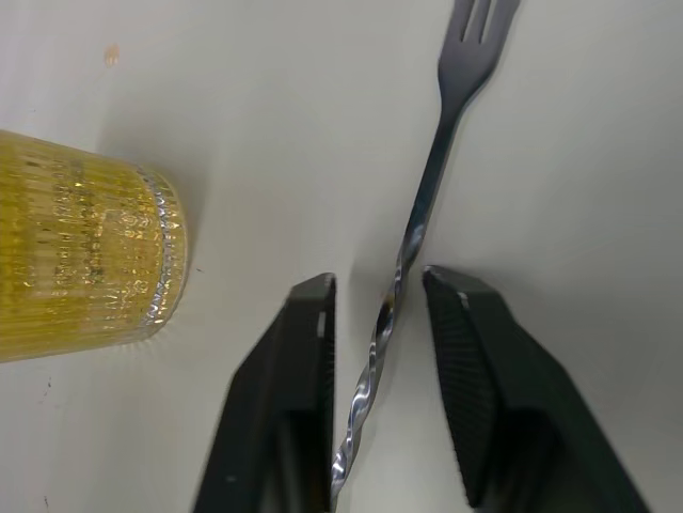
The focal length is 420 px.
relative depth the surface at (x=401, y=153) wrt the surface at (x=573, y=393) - 4.5 cm
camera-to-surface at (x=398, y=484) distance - 9.8 cm
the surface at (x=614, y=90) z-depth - 8.7 cm
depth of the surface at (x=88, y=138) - 17.7 cm
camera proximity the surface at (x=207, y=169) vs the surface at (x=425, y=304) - the surface at (x=425, y=304)
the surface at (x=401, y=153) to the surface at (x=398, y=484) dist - 8.0 cm
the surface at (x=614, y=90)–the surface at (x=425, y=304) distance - 6.1 cm
